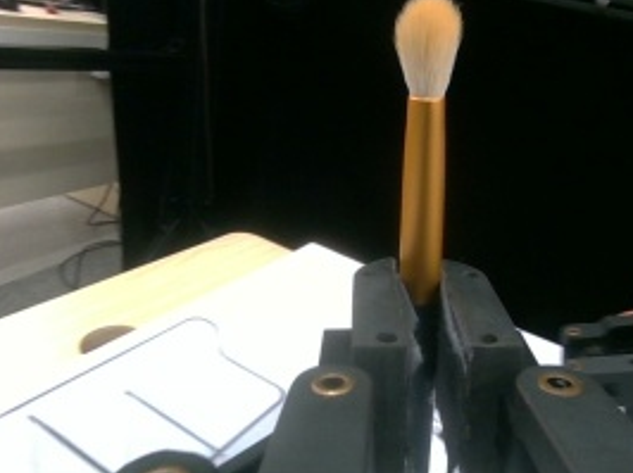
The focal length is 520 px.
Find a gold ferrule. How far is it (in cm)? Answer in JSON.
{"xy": [420, 246], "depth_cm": 9.7}
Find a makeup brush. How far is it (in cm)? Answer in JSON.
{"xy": [424, 74], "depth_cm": 8.9}
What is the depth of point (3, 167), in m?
1.385
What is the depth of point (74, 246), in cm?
179.7
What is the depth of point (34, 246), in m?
1.703
